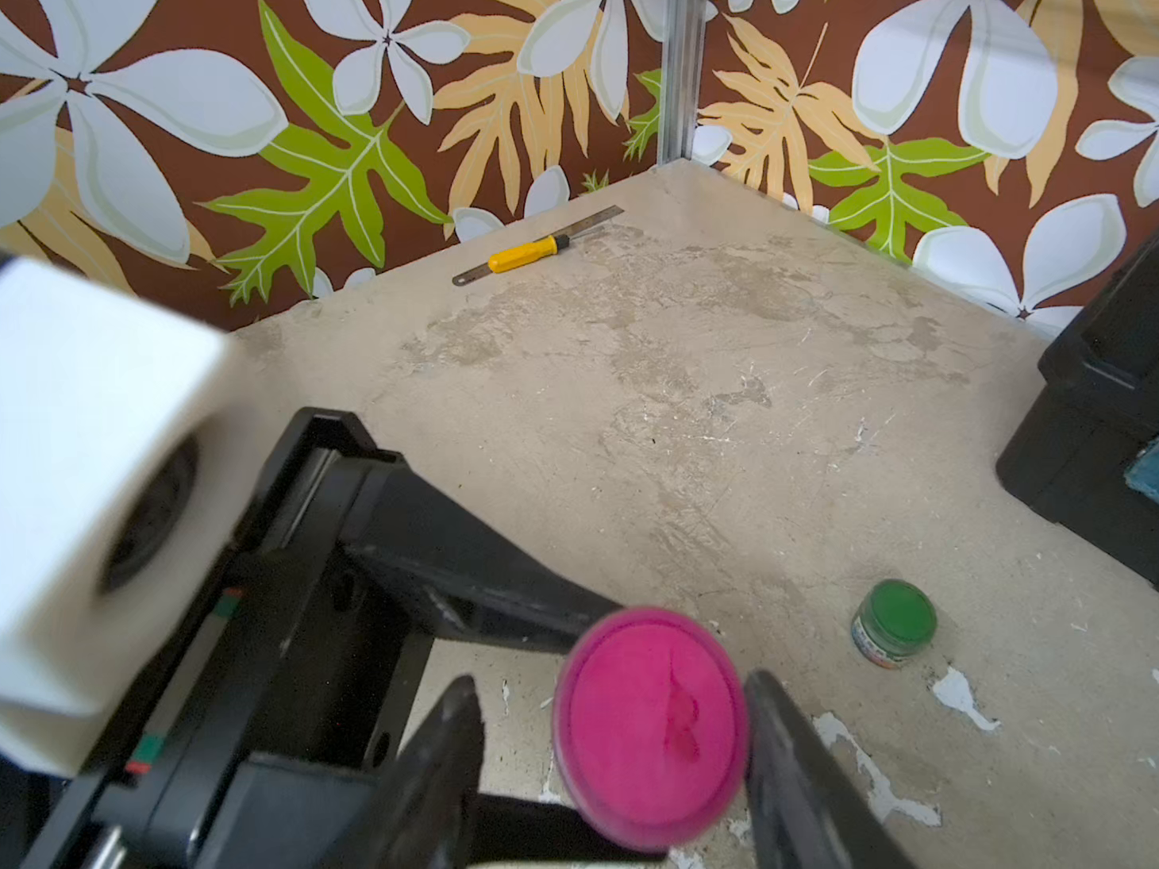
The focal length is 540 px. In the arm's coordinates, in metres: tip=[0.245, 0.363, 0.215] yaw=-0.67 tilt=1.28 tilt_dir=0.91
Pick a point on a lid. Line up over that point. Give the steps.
Lid: at (652, 727)
Going straight down, the gripper lands at: (610, 704)
Gap right in the picture: about 0.007 m
Gap up in the picture: about -0.005 m
Picture right, in the arm's axes = (cos(yaw), sin(yaw)) = (cos(-0.67), sin(-0.67)) = (0.784, -0.621)
Picture up, in the arm's axes = (-sin(yaw), cos(yaw)) = (0.621, 0.784)
Move = gap right * picture right + gap up * picture up = 0.007 * (0.784, -0.621) + (-0.005) * (0.621, 0.784) = (0.002, -0.008) m
Goal = tip + move = (0.245, 0.363) + (0.002, -0.008) = (0.247, 0.355) m
Length of the move = sqrt(0.002^2 + (-0.008)^2) = 0.008 m
Lined up to begin with (within 0.02 m)? 0.008 < 0.02, so yes
